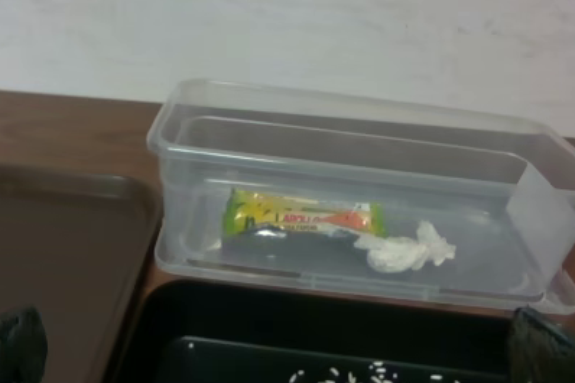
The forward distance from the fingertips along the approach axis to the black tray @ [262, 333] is 154 millimetres.
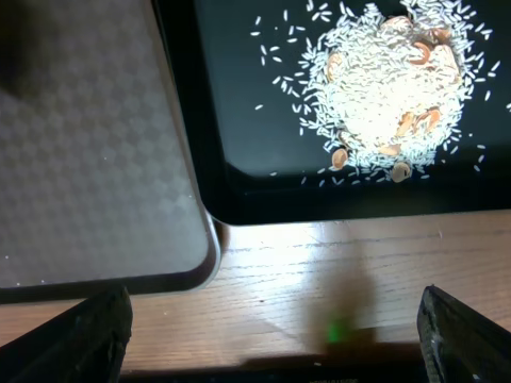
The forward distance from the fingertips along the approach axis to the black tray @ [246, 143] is 185 millimetres.
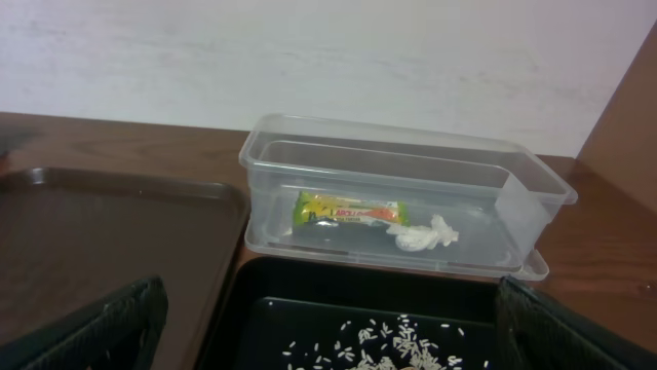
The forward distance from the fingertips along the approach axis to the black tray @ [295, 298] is 154 millimetres.
